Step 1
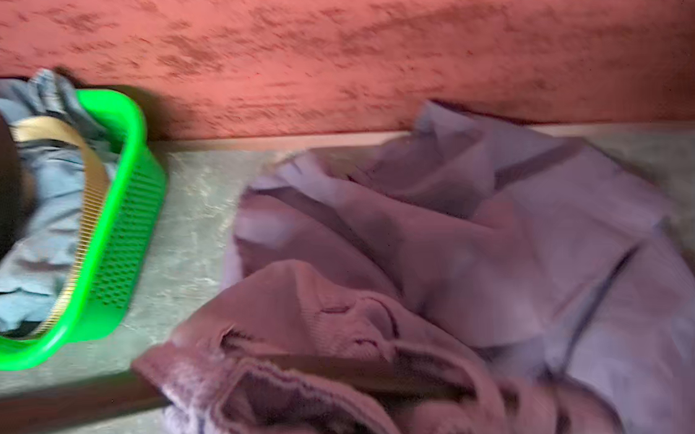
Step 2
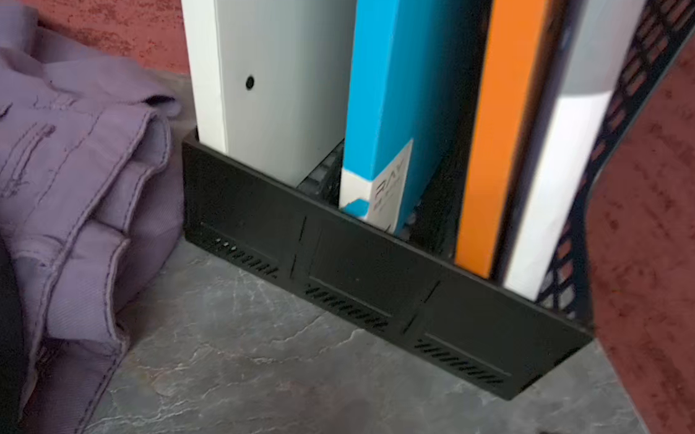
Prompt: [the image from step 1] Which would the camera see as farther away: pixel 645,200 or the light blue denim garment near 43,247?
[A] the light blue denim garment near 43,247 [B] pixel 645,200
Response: [A] the light blue denim garment near 43,247

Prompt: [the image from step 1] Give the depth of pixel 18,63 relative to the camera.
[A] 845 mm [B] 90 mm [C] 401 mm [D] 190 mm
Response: [C] 401 mm

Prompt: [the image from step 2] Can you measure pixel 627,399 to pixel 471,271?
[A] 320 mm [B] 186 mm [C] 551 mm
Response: [B] 186 mm

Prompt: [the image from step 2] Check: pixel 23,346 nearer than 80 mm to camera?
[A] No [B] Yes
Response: [A] No

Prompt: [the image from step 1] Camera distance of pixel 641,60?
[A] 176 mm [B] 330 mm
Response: [B] 330 mm

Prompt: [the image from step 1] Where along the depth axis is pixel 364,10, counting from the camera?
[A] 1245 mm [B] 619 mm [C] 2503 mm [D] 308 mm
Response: [D] 308 mm

